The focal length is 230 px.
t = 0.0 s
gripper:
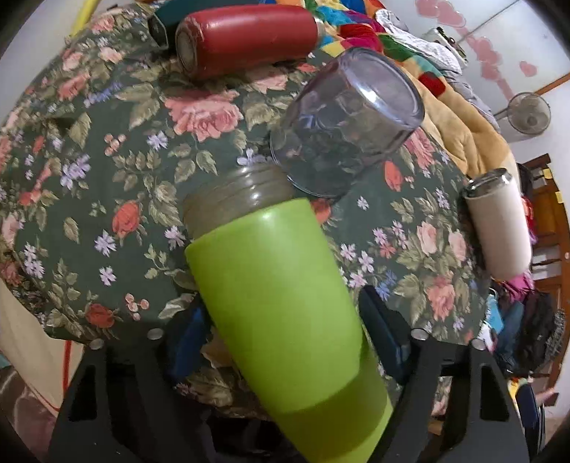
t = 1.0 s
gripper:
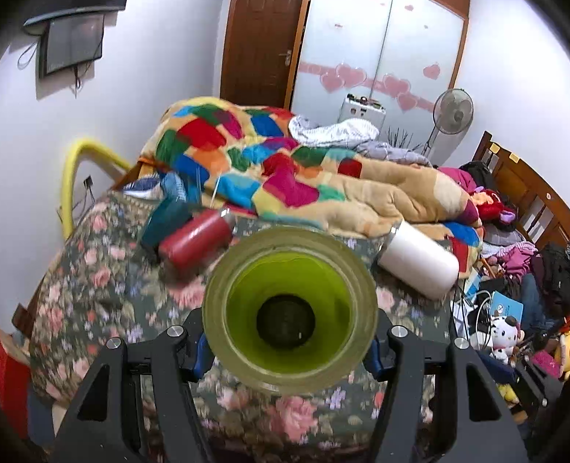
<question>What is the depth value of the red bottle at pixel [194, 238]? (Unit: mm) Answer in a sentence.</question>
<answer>The distance between the lens and the red bottle at pixel [194, 238] is 304 millimetres.</answer>
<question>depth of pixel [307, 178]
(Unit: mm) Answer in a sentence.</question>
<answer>From the viewpoint of this photo, pixel [307, 178] is 704 millimetres away.</answer>
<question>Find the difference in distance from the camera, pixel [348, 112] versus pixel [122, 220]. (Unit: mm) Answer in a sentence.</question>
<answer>In this image, pixel [348, 112] is behind pixel [122, 220] by roughly 1108 millimetres.</answer>
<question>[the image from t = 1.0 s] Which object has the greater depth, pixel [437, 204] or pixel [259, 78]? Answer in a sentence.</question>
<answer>Between pixel [437, 204] and pixel [259, 78], the one lying at greater depth is pixel [259, 78].</answer>
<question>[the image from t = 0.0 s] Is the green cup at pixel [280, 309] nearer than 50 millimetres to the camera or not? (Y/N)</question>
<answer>N</answer>
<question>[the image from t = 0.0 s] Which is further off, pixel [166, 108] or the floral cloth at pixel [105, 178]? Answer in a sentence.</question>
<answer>Checking pixel [166, 108] against the floral cloth at pixel [105, 178], the farther from the camera turns out to be pixel [166, 108].</answer>
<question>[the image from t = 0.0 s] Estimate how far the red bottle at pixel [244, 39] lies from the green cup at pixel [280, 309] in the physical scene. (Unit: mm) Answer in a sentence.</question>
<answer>The vector from the green cup at pixel [280, 309] to the red bottle at pixel [244, 39] has a length of 168 millimetres.</answer>
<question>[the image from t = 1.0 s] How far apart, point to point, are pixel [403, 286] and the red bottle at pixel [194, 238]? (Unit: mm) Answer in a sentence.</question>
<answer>The distance of pixel [403, 286] from the red bottle at pixel [194, 238] is about 347 millimetres.</answer>
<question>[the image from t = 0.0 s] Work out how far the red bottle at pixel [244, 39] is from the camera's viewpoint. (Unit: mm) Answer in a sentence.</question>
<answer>The photo places the red bottle at pixel [244, 39] at a depth of 112 millimetres.</answer>
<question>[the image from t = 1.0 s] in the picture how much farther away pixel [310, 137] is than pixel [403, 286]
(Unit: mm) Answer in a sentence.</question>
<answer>Pixel [310, 137] is farther from the camera than pixel [403, 286] by 591 millimetres.</answer>
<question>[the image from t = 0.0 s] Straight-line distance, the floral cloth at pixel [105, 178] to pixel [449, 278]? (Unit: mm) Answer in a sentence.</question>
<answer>distance from the floral cloth at pixel [105, 178] to pixel [449, 278] is roughly 319 millimetres</answer>
